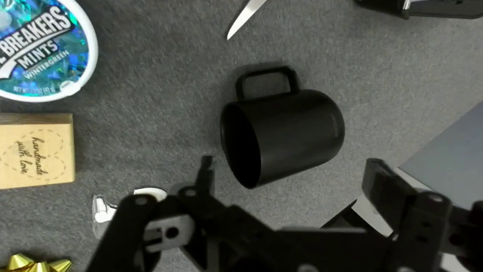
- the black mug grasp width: 11.9 centimetres
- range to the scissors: 24.8 centimetres
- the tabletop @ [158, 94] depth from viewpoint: 24.8 centimetres
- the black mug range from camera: 23.8 centimetres
